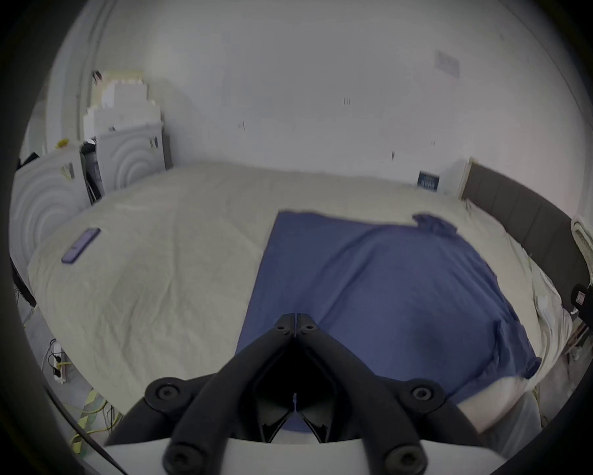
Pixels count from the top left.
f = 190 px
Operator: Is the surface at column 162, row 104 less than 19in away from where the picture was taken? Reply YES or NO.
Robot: NO.
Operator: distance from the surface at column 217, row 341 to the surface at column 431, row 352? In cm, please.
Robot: Straight line: 31.7cm.
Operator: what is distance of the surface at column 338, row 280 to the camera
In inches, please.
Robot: The depth is 12.7in.
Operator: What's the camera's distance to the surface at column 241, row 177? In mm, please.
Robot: 819mm.
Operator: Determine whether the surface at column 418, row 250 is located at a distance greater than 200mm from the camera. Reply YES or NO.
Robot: YES.
